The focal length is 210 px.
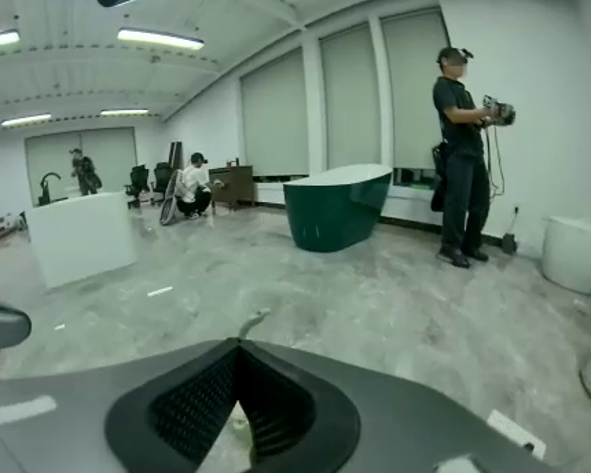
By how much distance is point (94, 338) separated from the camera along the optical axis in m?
0.565

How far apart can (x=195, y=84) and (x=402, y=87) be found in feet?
14.109

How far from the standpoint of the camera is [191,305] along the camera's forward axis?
0.909 meters

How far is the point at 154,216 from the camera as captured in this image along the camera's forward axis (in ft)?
10.282

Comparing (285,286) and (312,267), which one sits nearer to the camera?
(285,286)

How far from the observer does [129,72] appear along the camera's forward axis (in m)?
2.513

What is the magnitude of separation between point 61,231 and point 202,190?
2210 millimetres

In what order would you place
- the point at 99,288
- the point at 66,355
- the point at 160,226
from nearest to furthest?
the point at 66,355
the point at 99,288
the point at 160,226

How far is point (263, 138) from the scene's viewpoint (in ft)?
11.766

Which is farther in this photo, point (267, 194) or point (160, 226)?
point (267, 194)

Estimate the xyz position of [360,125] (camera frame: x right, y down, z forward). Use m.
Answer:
(0.890, -1.406, 2.572)

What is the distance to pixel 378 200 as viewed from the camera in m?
1.847

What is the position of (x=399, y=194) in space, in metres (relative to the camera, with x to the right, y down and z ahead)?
(1.201, -0.470, 2.372)

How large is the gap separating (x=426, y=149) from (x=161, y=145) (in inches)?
263.59

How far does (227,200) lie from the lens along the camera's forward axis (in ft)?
11.526

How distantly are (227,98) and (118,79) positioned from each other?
2.328 m

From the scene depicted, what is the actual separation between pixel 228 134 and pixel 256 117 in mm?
711

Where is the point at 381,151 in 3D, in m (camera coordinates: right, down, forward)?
(1.048, -0.984, 2.412)

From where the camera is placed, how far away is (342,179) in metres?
2.237

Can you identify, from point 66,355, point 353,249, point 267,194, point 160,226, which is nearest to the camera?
point 66,355

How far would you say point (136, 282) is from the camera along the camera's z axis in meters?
1.042

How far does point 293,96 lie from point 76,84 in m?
4.290
